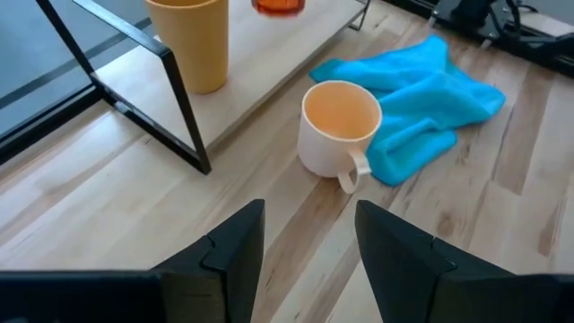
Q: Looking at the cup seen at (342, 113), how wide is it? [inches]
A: 3.0 inches
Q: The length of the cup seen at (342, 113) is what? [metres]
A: 0.112 metres
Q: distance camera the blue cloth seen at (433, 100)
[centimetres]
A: 41.2 centimetres
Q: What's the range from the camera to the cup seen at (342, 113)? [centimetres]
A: 36.1 centimetres
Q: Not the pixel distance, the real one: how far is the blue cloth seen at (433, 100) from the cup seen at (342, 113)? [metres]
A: 0.152 metres
